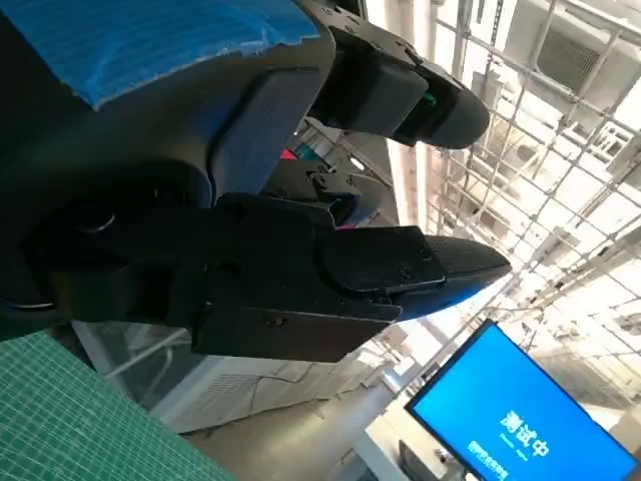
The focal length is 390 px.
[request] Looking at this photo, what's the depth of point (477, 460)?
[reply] 102.0 centimetres.
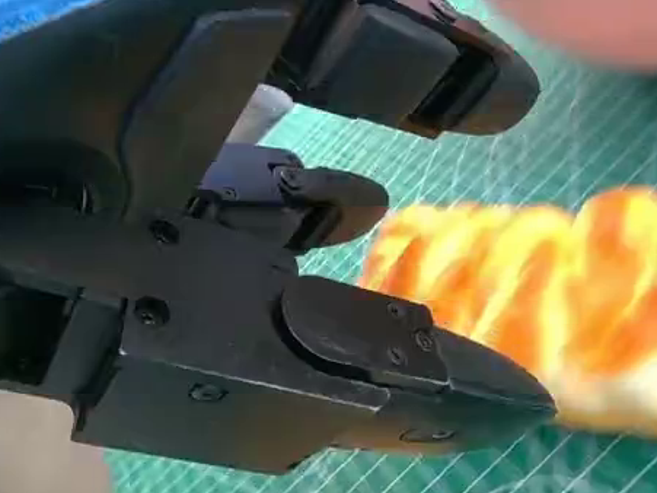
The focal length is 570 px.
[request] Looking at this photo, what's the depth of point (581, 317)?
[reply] 14.8 centimetres.
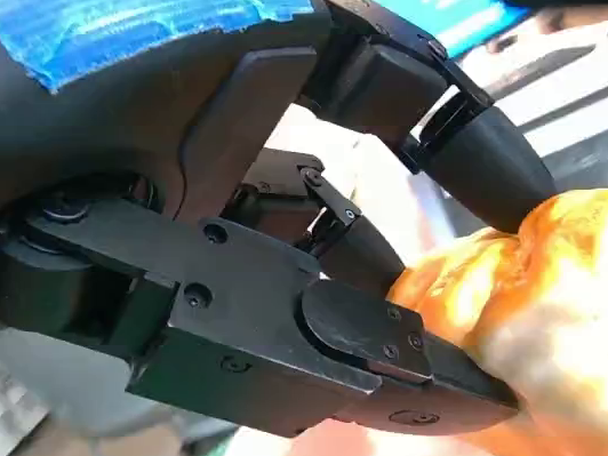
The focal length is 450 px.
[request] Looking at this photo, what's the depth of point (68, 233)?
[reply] 5.8 centimetres.
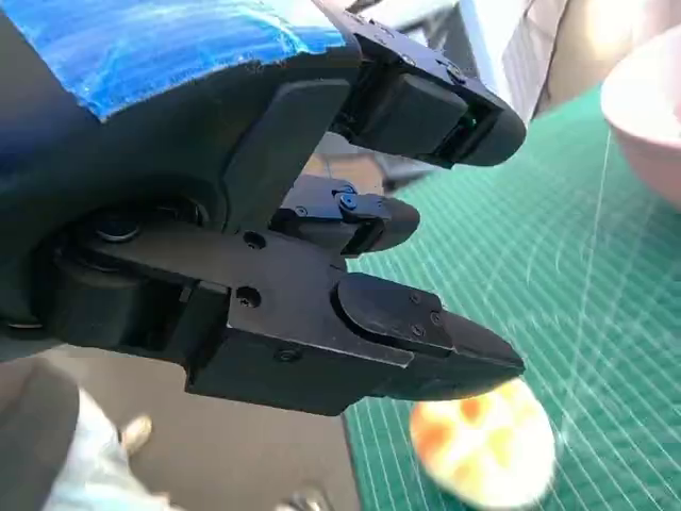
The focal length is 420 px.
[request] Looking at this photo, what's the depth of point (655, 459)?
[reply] 20.7 centimetres.
